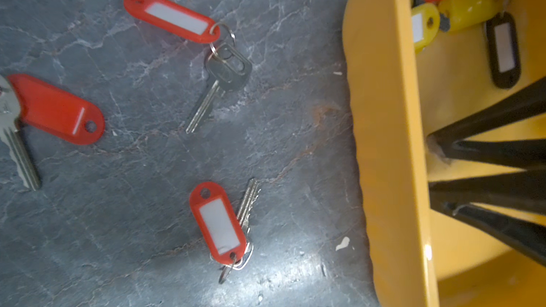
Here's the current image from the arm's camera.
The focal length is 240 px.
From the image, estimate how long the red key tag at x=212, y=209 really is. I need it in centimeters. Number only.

4.9

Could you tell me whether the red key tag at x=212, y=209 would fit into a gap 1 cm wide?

no

